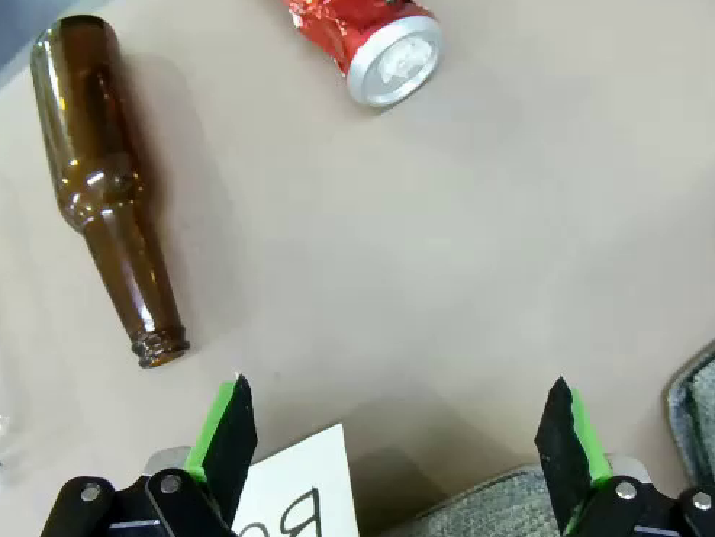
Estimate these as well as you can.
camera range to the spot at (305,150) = 25.8 centimetres
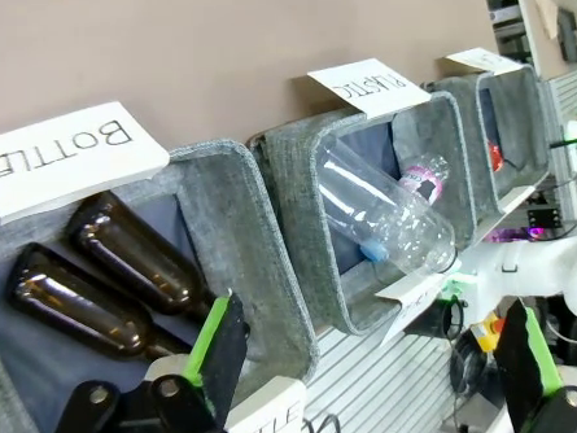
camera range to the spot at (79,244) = 36.2 centimetres
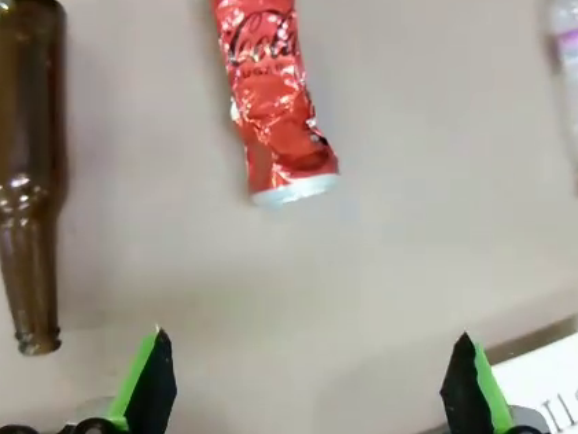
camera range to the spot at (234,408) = 29.8 centimetres
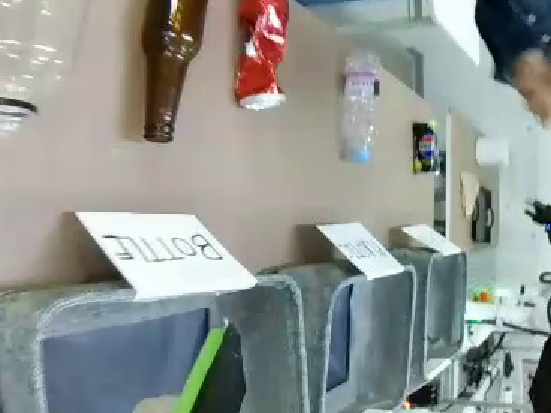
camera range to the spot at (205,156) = 56.7 centimetres
